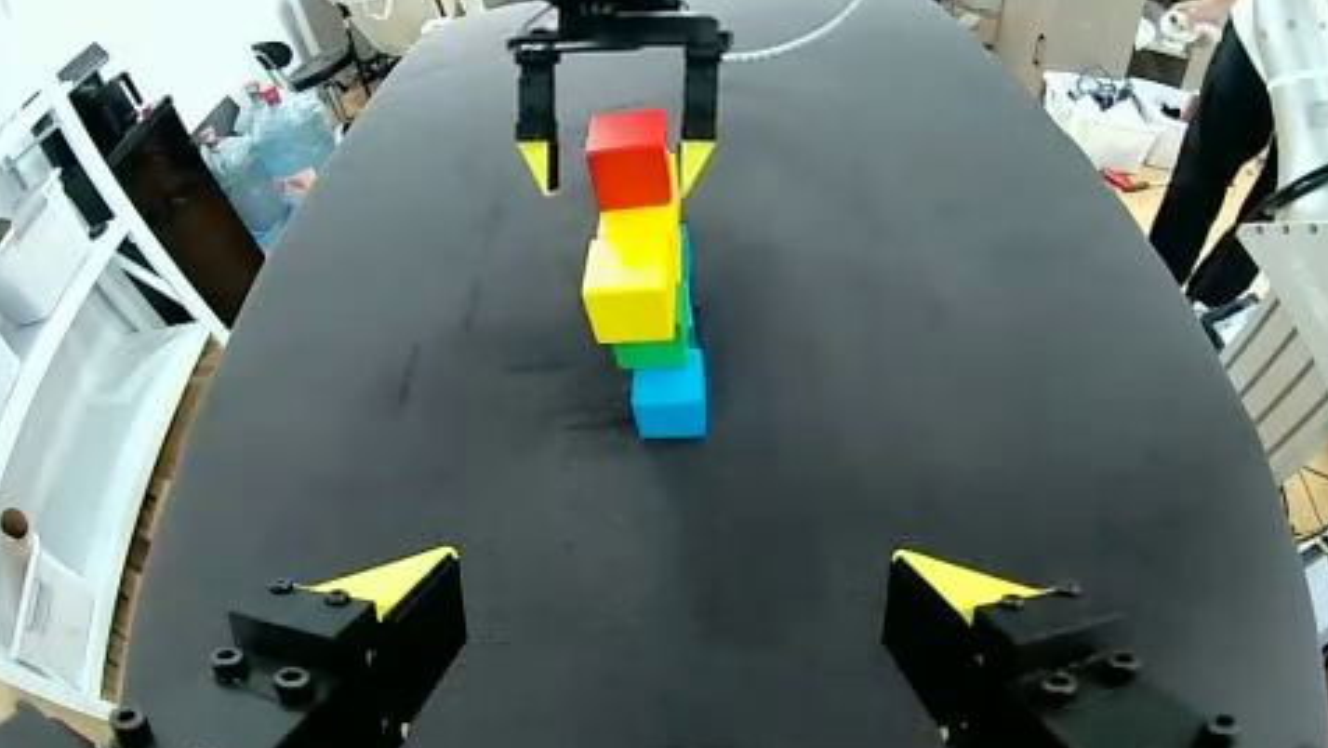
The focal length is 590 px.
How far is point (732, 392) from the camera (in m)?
0.282
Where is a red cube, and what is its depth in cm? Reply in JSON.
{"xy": [629, 143], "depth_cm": 21.4}
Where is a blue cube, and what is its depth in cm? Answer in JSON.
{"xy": [665, 394], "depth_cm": 24.9}
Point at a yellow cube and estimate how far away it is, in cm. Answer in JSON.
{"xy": [629, 297], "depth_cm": 21.0}
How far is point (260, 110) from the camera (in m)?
1.590
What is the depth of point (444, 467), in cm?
27.1
